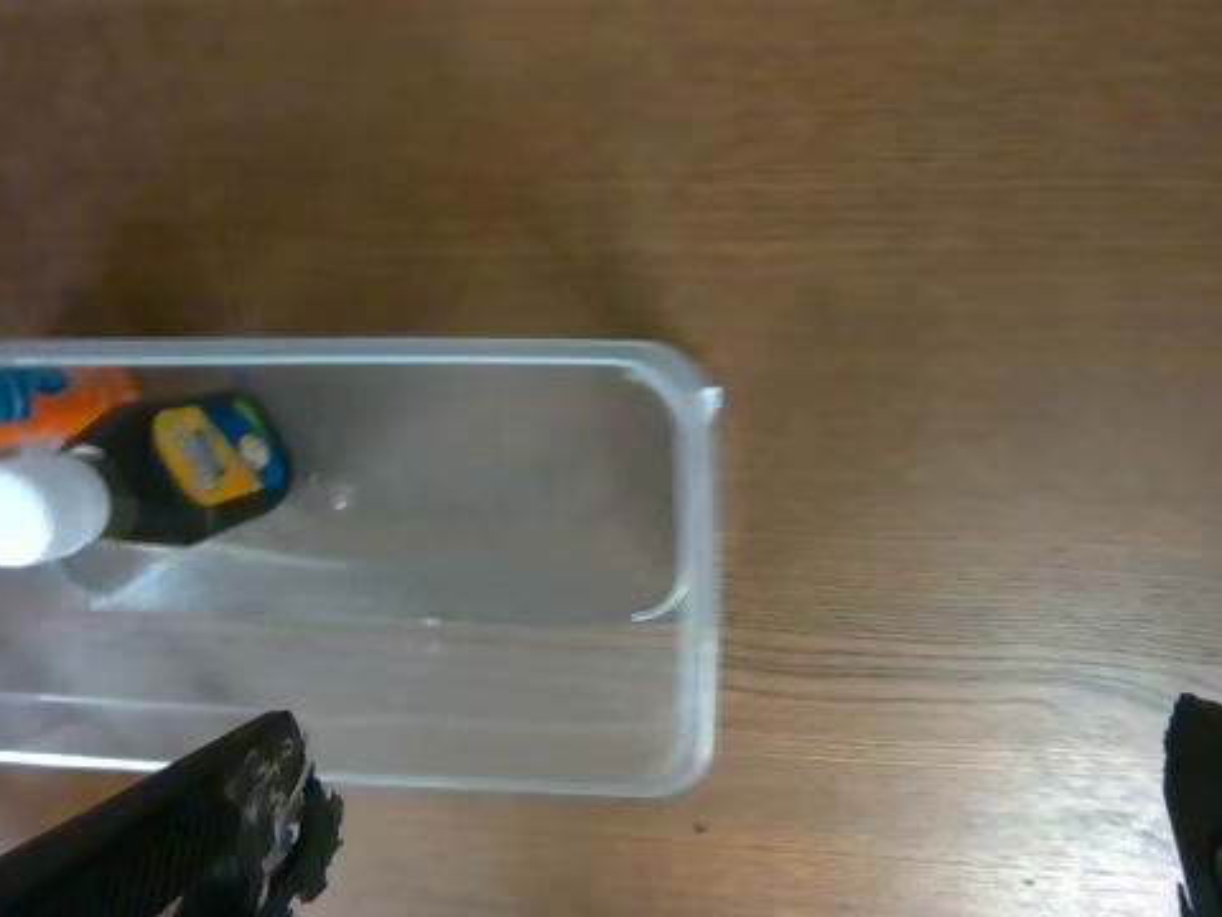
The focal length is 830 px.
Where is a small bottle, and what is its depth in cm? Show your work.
Location: (166, 472)
Opposite edges: (111, 411), (128, 540)
Size in the image = sqrt((128 - 111)^2 + (540 - 411)^2) = 130 px
Real size: about 4.3 cm
Depth = focal length * real size / size in the image = 830 * 4.3 / 130 = 27.5 cm
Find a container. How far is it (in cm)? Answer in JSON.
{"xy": [462, 607], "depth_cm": 34.6}
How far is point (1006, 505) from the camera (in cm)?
31.4
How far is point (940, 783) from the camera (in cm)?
34.0
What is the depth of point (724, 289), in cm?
30.9
